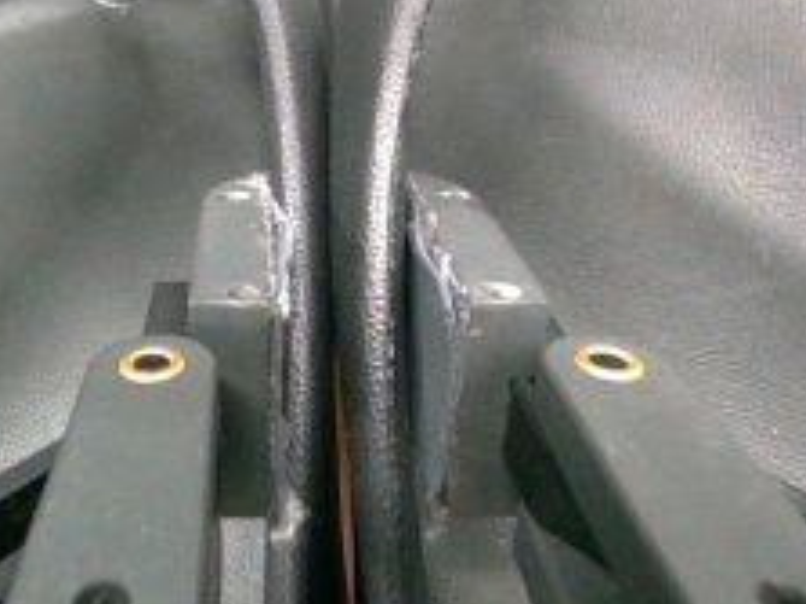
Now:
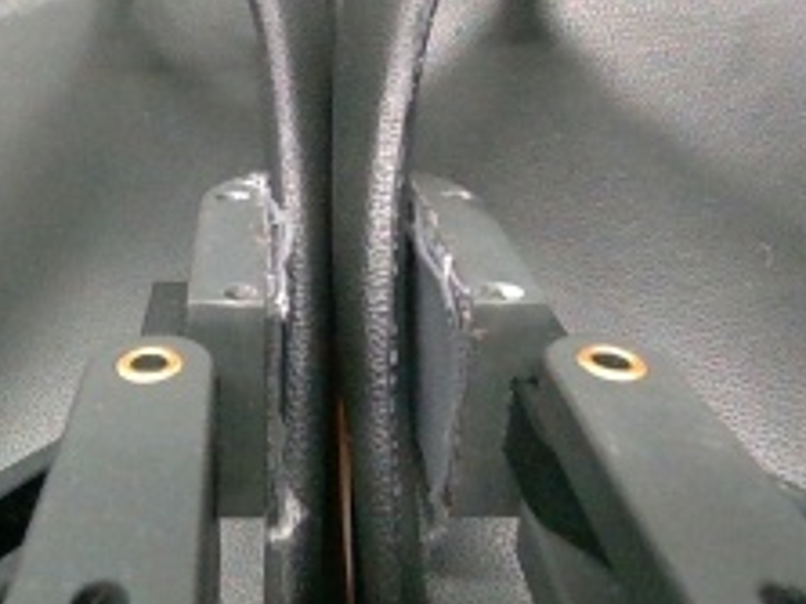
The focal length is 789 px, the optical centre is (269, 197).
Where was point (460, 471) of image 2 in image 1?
moved
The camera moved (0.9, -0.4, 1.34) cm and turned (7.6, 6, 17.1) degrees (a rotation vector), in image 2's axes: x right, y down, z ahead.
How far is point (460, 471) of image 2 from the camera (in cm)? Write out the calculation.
In image 1: it moved, so can't triangulate
Depth: about 8.6 cm
